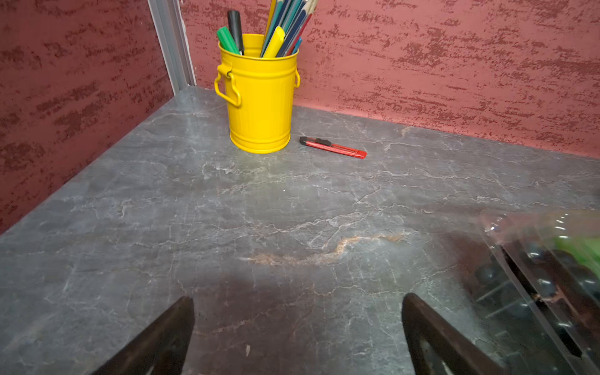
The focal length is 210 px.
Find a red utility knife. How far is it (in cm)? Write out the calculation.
Location: (333, 147)
Opposite edges: (299, 138), (366, 155)
Size in the image = sqrt((366 - 299)^2 + (155 - 138)^2) = 69 px
Actual size: about 10.4 cm
Distance = focal length * actual size / size in the image = 210 * 10.4 / 69 = 31.7 cm
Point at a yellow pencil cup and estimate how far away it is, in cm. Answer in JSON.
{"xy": [260, 97], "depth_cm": 24.4}
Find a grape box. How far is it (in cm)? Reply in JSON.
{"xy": [545, 276], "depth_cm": 13.8}
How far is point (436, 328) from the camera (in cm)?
7.3
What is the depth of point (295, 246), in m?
0.21
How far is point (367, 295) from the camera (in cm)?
18.5
